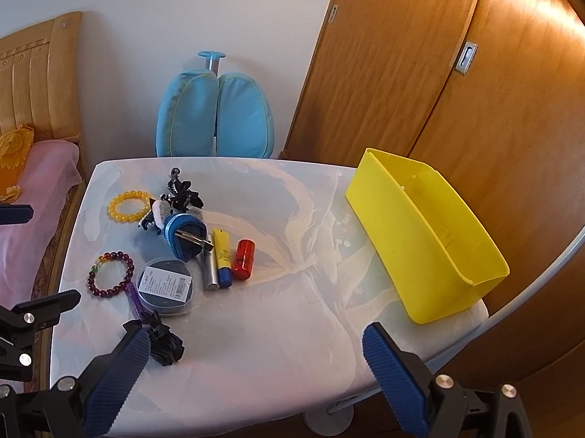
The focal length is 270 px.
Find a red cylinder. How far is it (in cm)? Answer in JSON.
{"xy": [241, 267], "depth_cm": 34.6}
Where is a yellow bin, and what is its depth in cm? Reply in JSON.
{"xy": [441, 259], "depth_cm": 30.9}
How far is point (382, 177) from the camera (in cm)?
42.4
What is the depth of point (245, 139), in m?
0.907
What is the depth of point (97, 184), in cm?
42.1
